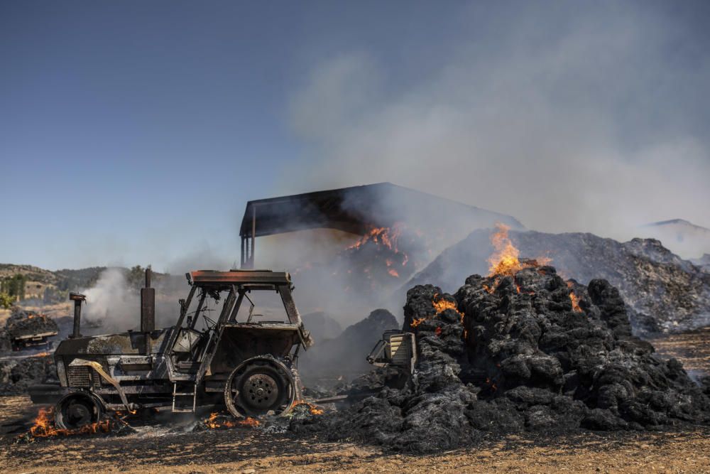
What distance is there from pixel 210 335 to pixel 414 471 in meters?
5.17

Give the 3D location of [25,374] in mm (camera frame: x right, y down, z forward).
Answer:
(-10070, 4215, 16266)

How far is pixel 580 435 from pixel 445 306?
6.57 m

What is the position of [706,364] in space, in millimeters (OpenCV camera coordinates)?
(10057, 3640, 15227)

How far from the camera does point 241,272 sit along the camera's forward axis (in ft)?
33.0

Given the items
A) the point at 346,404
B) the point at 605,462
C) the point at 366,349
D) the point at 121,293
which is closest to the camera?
the point at 605,462

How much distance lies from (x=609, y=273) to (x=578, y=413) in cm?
1994

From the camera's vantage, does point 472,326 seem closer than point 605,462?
No

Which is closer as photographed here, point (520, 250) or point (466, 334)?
point (466, 334)

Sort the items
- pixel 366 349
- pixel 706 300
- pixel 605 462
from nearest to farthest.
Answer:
pixel 605 462 → pixel 366 349 → pixel 706 300

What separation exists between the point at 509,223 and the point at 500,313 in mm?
19937

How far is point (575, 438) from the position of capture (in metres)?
8.04

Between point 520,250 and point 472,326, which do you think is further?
point 520,250

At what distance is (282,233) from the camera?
31.2 meters

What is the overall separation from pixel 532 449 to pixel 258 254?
28062 mm

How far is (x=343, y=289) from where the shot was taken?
1254 inches

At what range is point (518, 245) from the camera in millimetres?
27531

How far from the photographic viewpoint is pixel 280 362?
32.0 ft

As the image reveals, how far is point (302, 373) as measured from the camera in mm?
17219

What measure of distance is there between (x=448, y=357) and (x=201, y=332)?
5.60 metres

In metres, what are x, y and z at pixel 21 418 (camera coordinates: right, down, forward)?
(-7.16, 3.89, 11.41)

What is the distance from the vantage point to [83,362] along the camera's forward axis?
9500 millimetres

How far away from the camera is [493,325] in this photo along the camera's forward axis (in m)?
12.0
